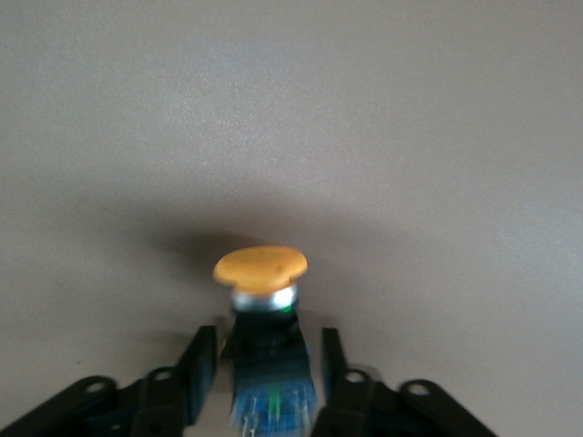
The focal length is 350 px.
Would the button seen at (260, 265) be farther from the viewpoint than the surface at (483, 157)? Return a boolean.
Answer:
False
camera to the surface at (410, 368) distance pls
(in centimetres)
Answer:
The camera is 18.3 cm from the surface at (410, 368).
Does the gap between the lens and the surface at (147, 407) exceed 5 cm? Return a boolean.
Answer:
True
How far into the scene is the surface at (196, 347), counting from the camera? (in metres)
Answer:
0.137 m, roughly.
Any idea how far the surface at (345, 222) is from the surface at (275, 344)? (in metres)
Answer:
Estimated: 0.064 m.
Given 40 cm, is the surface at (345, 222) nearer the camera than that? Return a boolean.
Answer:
True
